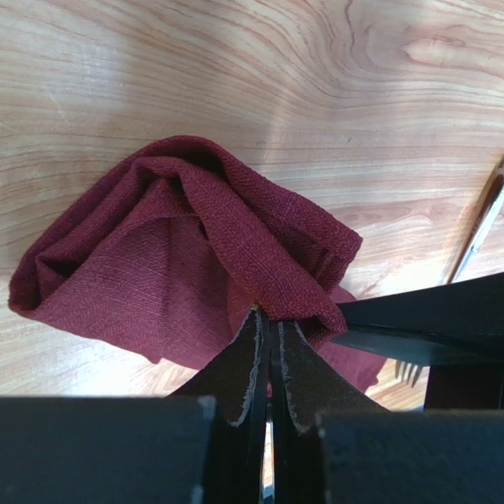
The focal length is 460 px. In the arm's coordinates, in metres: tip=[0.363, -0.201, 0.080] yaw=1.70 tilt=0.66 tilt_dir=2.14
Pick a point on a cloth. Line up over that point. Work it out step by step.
Cloth: pixel (187, 242)
Going straight down, the gripper lands at: (208, 251)
Offset right in the picture: about -0.007 m
Offset up in the picture: about 0.007 m
Picture right, in the arm's axes = (cos(yaw), sin(yaw)) = (cos(1.70), sin(1.70)) = (-0.129, 0.992)
Picture up, in the arm's axes = (-sin(yaw), cos(yaw)) = (-0.992, -0.129)
Move = offset right * picture right + offset up * picture up = -0.007 * (-0.129, 0.992) + 0.007 * (-0.992, -0.129) = (-0.006, -0.008) m
Target = tip + move = (0.363, -0.201) + (-0.006, -0.008) = (0.357, -0.209) m
Length of the move = sqrt((-0.006)^2 + (-0.008)^2) = 0.010 m
Already lined up (within 0.02 m)? 0.010 < 0.02, so yes
